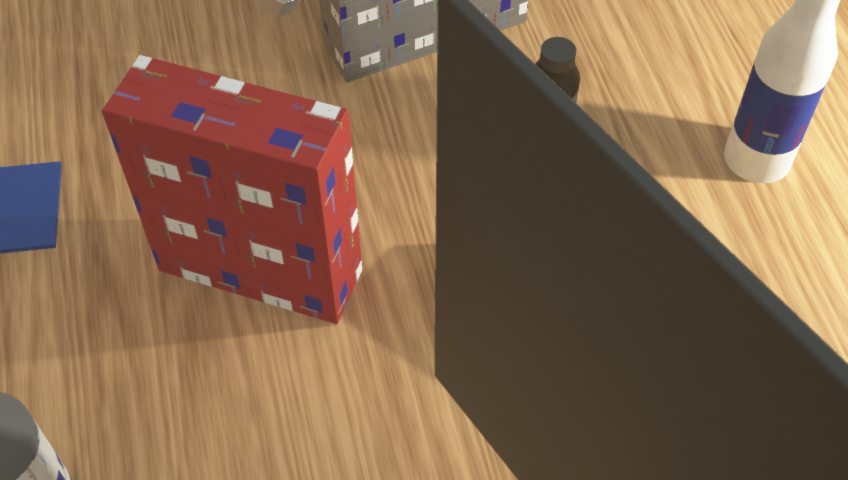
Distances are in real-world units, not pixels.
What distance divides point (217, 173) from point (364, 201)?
0.707 feet

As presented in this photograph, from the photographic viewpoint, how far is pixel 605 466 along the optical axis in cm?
61.3

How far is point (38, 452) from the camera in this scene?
74.7 centimetres

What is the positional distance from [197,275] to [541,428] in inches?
14.68

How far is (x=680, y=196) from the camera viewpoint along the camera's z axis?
3.236 ft

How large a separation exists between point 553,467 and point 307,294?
0.283 m

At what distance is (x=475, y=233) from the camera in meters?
0.606

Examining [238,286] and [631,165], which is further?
[238,286]

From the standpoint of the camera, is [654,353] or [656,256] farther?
[654,353]

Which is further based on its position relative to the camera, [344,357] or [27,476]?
[344,357]

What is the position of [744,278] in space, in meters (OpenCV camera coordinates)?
(0.119, 0.014, 0.414)

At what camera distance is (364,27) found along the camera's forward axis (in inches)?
40.04

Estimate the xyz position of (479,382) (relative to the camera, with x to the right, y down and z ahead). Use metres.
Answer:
(0.036, 0.092, 0.725)

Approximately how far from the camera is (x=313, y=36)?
1.100 metres

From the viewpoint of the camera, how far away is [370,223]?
0.971 m

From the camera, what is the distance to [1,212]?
38.26 inches

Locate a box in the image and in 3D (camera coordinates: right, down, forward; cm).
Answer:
[240,185], at (-13.0, -3.9, 79.3)

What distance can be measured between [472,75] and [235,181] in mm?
318
